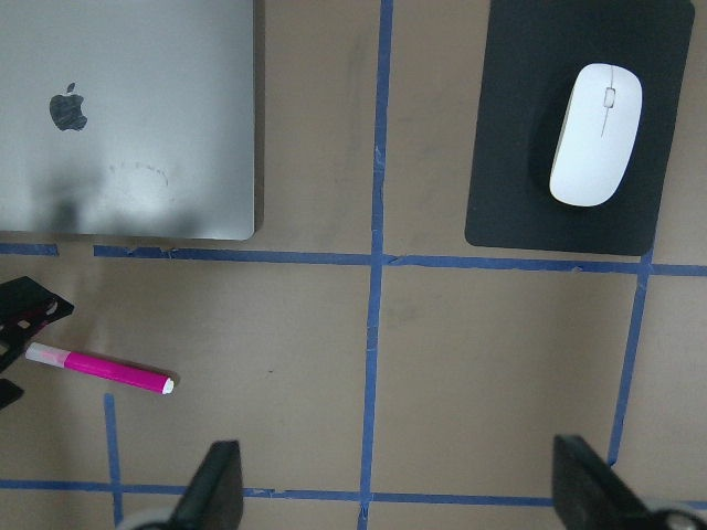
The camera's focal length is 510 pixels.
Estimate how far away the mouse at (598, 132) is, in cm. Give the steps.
Real size: about 11.3 cm
Endpoints: (580, 206), (615, 66)
Size in the image = sqrt((615 - 580)^2 + (206 - 66)^2) = 144 px
Depth = focal length * real size / size in the image = 510 * 11.3 / 144 = 40.0 cm
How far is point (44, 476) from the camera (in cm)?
50.0
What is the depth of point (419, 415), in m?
0.486
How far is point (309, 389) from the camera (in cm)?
48.0
